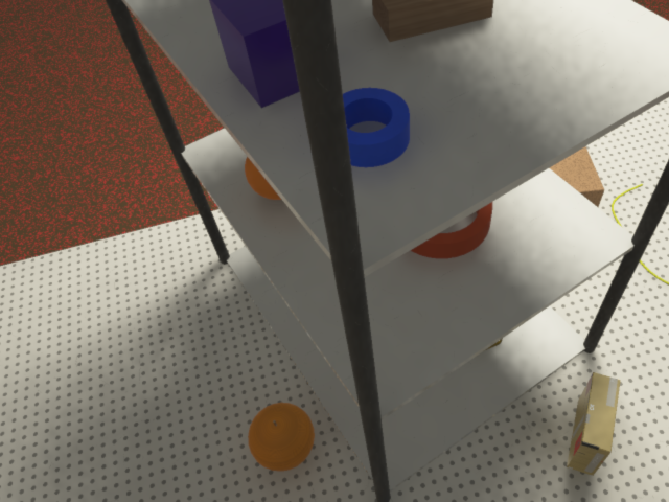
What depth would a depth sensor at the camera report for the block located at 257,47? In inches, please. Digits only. 15.2
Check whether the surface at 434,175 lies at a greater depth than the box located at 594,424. no
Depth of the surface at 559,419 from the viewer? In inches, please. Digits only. 27.5
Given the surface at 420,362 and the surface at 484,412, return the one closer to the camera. surface at 420,362
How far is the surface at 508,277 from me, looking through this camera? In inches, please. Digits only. 22.2
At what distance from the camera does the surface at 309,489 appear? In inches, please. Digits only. 26.9
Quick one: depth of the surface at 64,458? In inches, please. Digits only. 29.1
